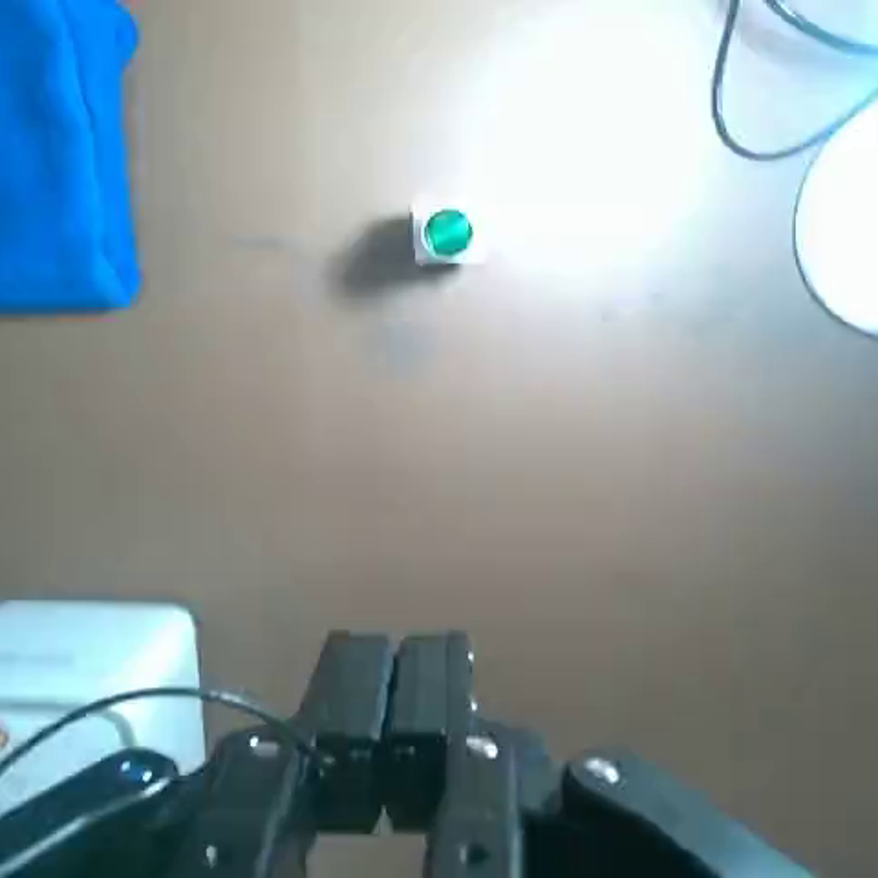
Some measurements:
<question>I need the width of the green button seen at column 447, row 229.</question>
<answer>Approximately 22 mm</answer>
